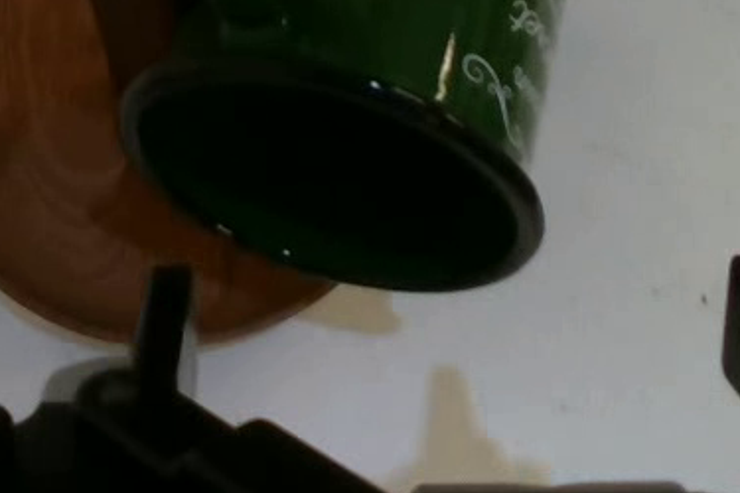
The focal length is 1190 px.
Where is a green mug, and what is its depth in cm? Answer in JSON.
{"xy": [346, 144], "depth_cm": 29.5}
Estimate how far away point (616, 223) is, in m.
0.347
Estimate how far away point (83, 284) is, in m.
0.328
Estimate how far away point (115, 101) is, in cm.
33.9
